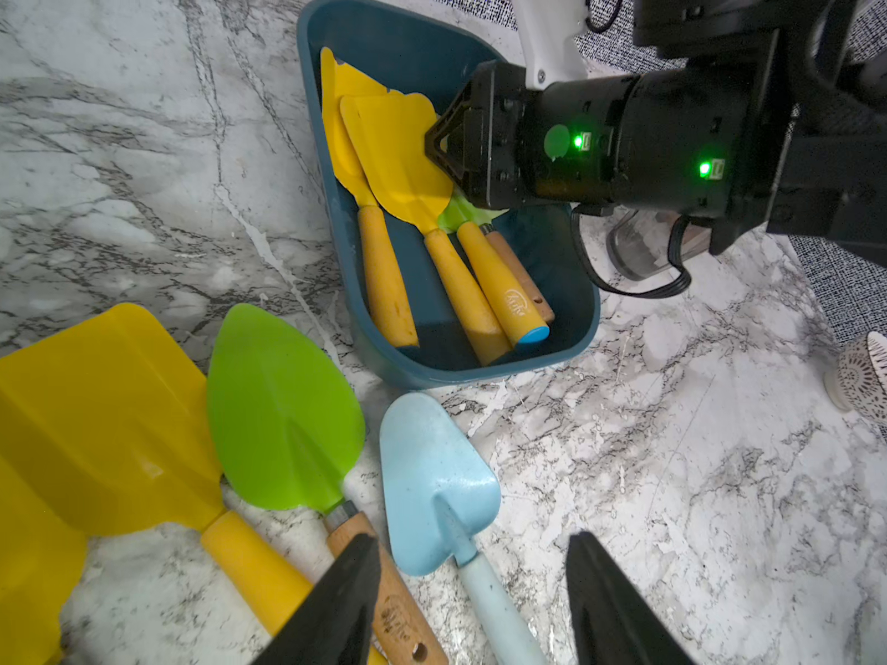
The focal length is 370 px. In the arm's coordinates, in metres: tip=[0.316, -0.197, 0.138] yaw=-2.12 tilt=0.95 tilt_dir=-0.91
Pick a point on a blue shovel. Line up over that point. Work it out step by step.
Blue shovel: at (439, 481)
Spot straight below the gripper: (362, 526)
Gap right in the picture ≈ 0.038 m
Gap up in the picture ≈ 0.021 m
Picture right, in the arm's axes = (cos(yaw), sin(yaw)) = (cos(-2.12), sin(-2.12)) = (-0.522, -0.853)
Picture up, in the arm's axes = (-sin(yaw), cos(yaw)) = (0.853, -0.522)
Move = gap right * picture right + gap up * picture up = 0.038 * (-0.522, -0.853) + 0.021 * (0.853, -0.522) = (-0.002, -0.043) m
Target = tip + move = (0.316, -0.197) + (-0.002, -0.043) = (0.314, -0.240) m
Distance to move = sqrt((-0.002)^2 + (-0.043)^2) = 0.043 m
Lined up before moving (within 0.02 m)? 0.043 >= 0.02, so no
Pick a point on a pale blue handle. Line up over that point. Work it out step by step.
Pale blue handle: at (501, 627)
Spot straight below the gripper: (362, 526)
Gap right in the picture ≈ 0.071 m
Gap up in the picture ≈ -0.046 m
Picture right, in the arm's axes = (cos(yaw), sin(yaw)) = (cos(-2.12), sin(-2.12)) = (-0.522, -0.853)
Picture up, in the arm's axes = (-sin(yaw), cos(yaw)) = (0.853, -0.522)
Move = gap right * picture right + gap up * picture up = 0.071 * (-0.522, -0.853) + (-0.046) * (0.853, -0.522) = (-0.076, -0.037) m
Target = tip + move = (0.316, -0.197) + (-0.076, -0.037) = (0.240, -0.234) m
Distance to move = sqrt((-0.076)^2 + (-0.037)^2) = 0.085 m
Lined up before moving (within 0.02 m)? 0.085 >= 0.02, so no
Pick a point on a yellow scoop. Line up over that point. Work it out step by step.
Yellow scoop: at (387, 121)
Spot straight below the gripper: (362, 526)
Gap right in the picture ≈ -0.016 m (as if seen from straight overhead; perspective puts the point's pixel right of the landing spot)
Gap up in the picture ≈ 0.233 m
Picture right, in the arm's axes = (cos(yaw), sin(yaw)) = (cos(-2.12), sin(-2.12)) = (-0.522, -0.853)
Picture up, in the arm's axes = (-sin(yaw), cos(yaw)) = (0.853, -0.522)
Move = gap right * picture right + gap up * picture up = -0.016 * (-0.522, -0.853) + 0.233 * (0.853, -0.522) = (0.207, -0.108) m
Target = tip + move = (0.316, -0.197) + (0.207, -0.108) = (0.523, -0.305) m
Distance to move = sqrt(0.207^2 + (-0.108)^2) = 0.233 m
Lined up before moving (within 0.02 m)? 0.233 >= 0.02, so no
